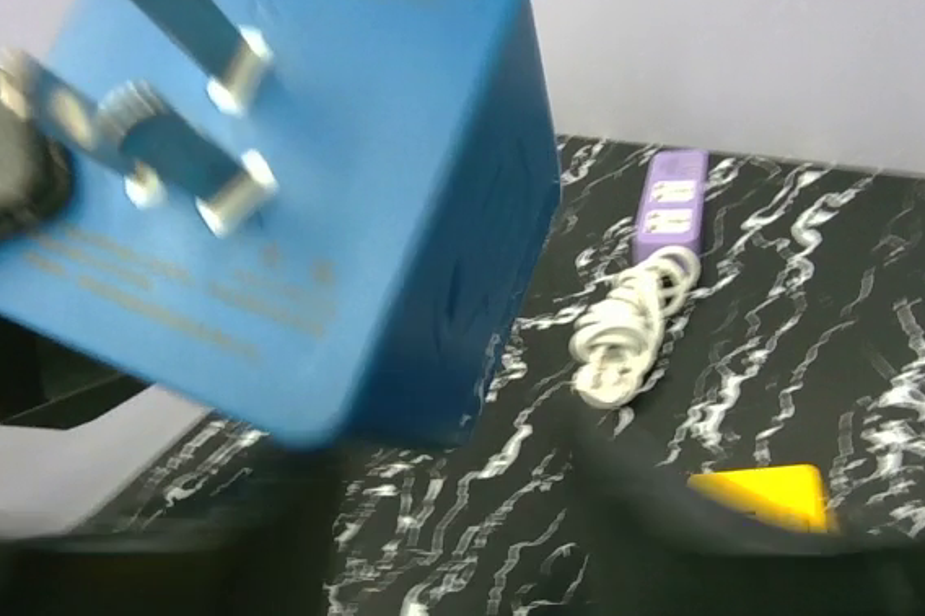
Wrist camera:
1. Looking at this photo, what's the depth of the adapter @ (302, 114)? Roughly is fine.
3 in
